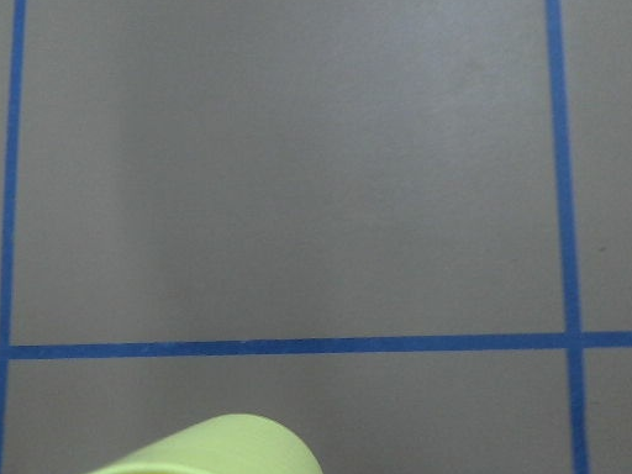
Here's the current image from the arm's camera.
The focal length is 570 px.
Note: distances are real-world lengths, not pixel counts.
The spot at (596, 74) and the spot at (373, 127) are 15.2 centimeters apart.
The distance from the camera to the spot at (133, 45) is 42.9 centimeters.
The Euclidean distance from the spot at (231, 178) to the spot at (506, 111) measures 19.5 centimeters.
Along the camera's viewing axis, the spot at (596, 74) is 39.4 centimeters out.
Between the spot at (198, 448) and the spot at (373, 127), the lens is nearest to the spot at (198, 448).
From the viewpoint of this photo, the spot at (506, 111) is 39.6 centimeters away.
